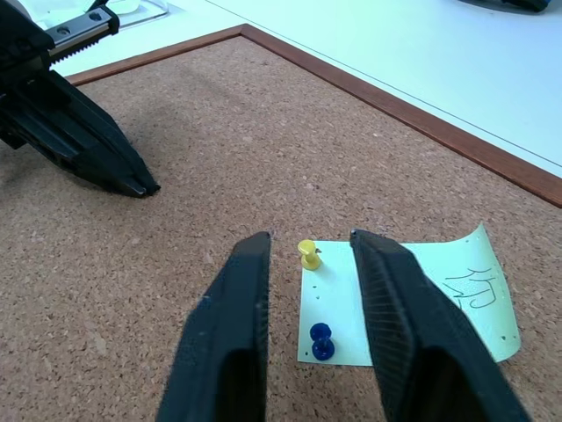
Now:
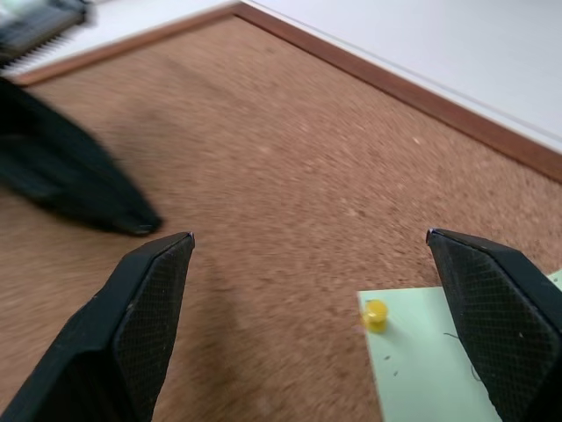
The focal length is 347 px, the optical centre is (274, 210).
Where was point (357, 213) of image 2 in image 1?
[313, 186]
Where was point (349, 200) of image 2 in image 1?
[309, 177]
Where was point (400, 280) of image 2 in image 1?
[338, 235]
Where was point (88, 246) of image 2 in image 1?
[98, 204]
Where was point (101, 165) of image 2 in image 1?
[112, 140]
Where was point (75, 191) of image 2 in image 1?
[91, 157]
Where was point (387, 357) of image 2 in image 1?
[315, 286]
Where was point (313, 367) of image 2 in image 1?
hidden
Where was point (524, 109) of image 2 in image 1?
[478, 113]
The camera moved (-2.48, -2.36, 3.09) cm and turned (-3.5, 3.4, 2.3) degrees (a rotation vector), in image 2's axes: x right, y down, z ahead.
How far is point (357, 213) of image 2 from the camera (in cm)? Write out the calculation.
In image 1: (313, 186)
Lens distortion: small
Without the rotation = (313, 186) rotated by (3.5, -3.4, -2.3) degrees = (291, 164)
Disparity in x = 291 − 357 = -66 px
Pixels from centre = 291 − 274 = 17 px
Depth = (focal length × move right − pixels from centre × move ahead) / disparity = (347 × (-2.48) − 17 × 3.09) / (-66) = (-860.56 − 52.53) / (-66) = -913.09 / (-66) = 13.8 cm
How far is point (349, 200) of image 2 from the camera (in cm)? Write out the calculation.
In image 1: (309, 177)
Lens distortion: small
Without the rotation = (309, 177) rotated by (3.5, -3.4, -2.3) degrees = (287, 155)
Disparity in x = 287 − 349 = -62 px
Pixels from centre = 287 − 274 = 13 px
Depth = (focal length × move right − pixels from centre × move ahead) / disparity = (347 × (-2.48) − 13 × 3.09) / (-62) = (-860.56 − 40.17) / (-62) = -900.73 / (-62) = 14.5 cm
